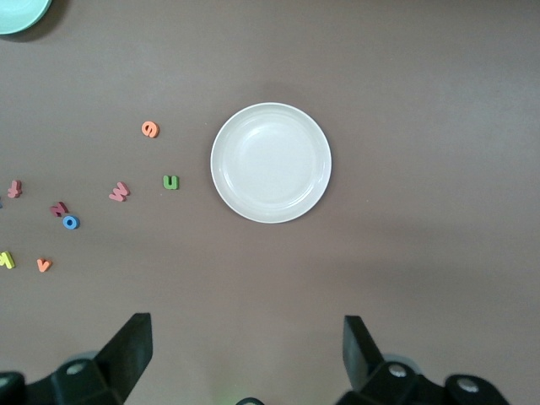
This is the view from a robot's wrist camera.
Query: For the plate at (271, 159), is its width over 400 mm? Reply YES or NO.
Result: NO.
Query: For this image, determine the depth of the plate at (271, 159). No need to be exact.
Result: 56 cm.
